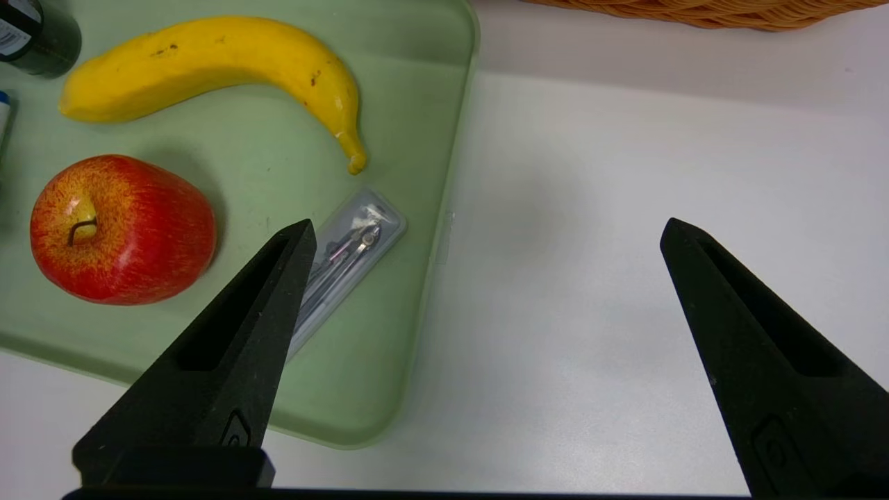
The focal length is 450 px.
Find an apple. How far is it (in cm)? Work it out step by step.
Position in the image: (121, 217)
Edge pixels: (97, 302), (148, 163)
Apparent size = √((148 - 97)² + (302 - 163)²) = 148 px
True size ≈ 7.3 cm
Distance from the camera = focal length · true size / apparent size = 450 · 7.3 / 148 = 22.2 cm
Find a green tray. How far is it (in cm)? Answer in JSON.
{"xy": [239, 139], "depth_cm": 28.4}
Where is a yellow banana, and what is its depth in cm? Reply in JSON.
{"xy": [208, 54], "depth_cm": 25.2}
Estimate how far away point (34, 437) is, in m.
0.289
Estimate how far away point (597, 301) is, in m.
0.245
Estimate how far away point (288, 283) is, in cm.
9.9
